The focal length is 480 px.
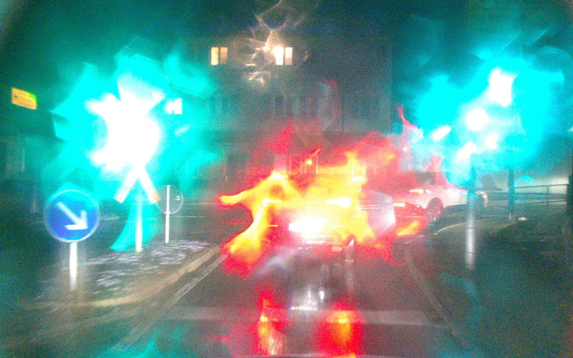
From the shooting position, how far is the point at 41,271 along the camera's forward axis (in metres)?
7.71

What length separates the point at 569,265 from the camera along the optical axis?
8.51m

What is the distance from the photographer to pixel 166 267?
24.9 ft

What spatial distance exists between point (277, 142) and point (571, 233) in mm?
22805

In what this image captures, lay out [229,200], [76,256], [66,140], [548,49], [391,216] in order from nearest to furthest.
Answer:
[548,49], [76,256], [391,216], [229,200], [66,140]

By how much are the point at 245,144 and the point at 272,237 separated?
2122 centimetres

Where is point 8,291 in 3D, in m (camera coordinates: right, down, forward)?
(-3.74, 1.45, 6.37)

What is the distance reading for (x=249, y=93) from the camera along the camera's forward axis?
30.7m

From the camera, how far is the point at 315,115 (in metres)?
36.8

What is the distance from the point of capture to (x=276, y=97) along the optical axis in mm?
30683

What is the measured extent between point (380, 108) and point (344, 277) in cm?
2377

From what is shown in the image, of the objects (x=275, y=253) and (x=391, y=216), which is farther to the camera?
(x=391, y=216)

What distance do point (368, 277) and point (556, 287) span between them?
8.90 feet

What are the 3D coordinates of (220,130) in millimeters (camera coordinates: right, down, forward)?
(-4516, -2771, 30866)

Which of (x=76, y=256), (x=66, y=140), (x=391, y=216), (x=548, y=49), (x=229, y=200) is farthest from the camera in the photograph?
(x=66, y=140)

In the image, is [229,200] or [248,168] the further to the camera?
[248,168]

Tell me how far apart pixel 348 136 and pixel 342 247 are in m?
22.8

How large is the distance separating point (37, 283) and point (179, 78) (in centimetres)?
2602

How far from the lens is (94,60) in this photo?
59.5 feet

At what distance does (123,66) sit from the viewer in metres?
18.6

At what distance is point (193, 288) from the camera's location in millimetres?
6723

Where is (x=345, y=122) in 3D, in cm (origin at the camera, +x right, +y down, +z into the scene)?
(343, -325, 3045)

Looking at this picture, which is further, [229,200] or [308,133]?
[308,133]
